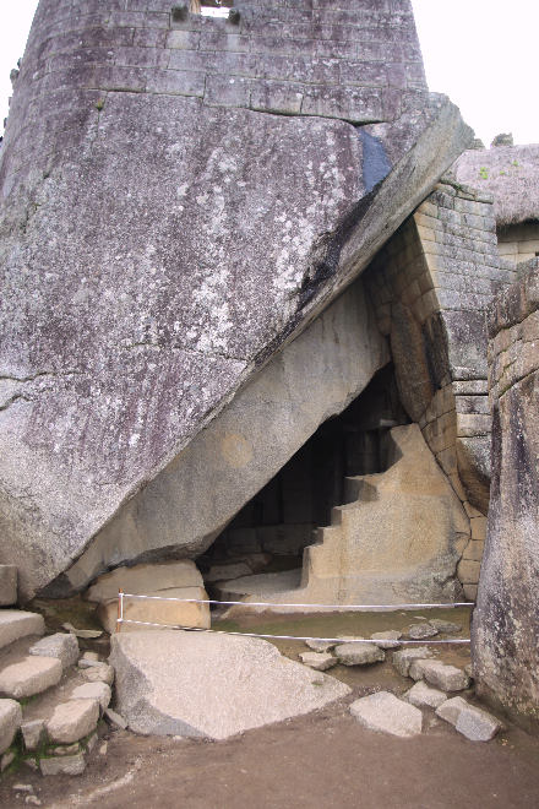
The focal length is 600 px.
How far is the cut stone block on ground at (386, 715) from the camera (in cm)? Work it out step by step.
Opposite edges: (350, 704), (422, 725)
True size ≈ 36.8 cm
Size in the image = sqrt((422 - 350)^2 + (725 - 704)^2) = 75 px
Depth = focal length * true size / size in the image = 600 * 36.8 / 75 = 294.4 cm
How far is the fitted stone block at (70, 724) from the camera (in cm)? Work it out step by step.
Opposite edges: (46, 722), (98, 721)
True size ≈ 22.7 cm
Size in the image = sqrt((98 - 46)^2 + (722 - 721)^2) = 52 px
Depth = focal length * true size / size in the image = 600 * 22.7 / 52 = 261.9 cm
